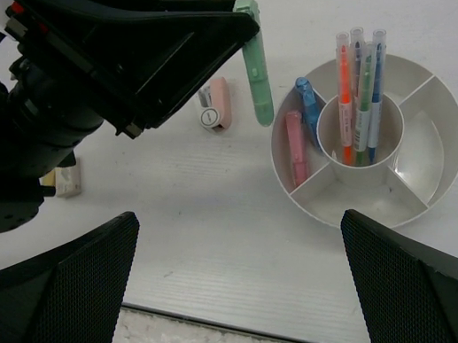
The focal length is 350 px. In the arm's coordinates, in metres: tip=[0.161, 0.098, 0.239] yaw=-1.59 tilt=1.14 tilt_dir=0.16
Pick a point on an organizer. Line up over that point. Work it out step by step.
Organizer: pixel (444, 116)
Spot straight below the gripper: (321, 234)
Gap right in the image ~ 0.113 m
Gap up in the image ~ 0.089 m
Image right, in the arm's axes = (cos(yaw), sin(yaw)) = (cos(-1.59), sin(-1.59)) = (-0.019, -1.000)
Image up, in the arm's axes = (-sin(yaw), cos(yaw)) = (1.000, -0.019)
Move = gap right * image right + gap up * image up = 0.113 * (-0.019, -1.000) + 0.089 * (1.000, -0.019) = (0.087, -0.115) m
New position = tip + move = (0.161, 0.098) + (0.087, -0.115) = (0.248, -0.017) m
Length of the move = sqrt(0.087**2 + (-0.115)**2) = 0.144 m
Lined up before moving (within 0.02 m)? 0.144 >= 0.02, so no
